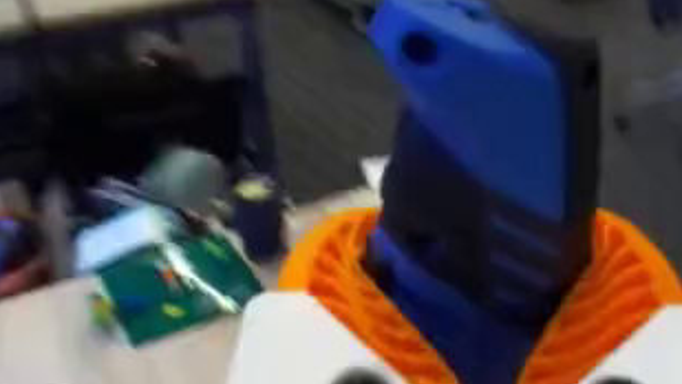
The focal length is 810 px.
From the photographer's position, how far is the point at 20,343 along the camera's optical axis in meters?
0.967

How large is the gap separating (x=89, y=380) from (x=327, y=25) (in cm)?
396.3

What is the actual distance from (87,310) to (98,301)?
18 mm

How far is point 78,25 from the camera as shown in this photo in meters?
2.541

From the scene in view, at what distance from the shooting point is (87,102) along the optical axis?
9.546ft

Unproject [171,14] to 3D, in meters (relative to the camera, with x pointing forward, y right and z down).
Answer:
(2.632, -0.523, -0.560)

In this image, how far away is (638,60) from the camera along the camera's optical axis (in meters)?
4.015

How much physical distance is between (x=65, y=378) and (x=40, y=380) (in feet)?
0.081

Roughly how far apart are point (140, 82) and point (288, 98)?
98.7 cm

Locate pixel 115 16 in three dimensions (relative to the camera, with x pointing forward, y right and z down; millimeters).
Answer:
(2568, -671, -535)

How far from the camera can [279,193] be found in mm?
1046

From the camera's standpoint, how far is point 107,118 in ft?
9.120

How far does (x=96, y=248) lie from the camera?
46.52 inches

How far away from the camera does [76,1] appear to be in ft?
8.688
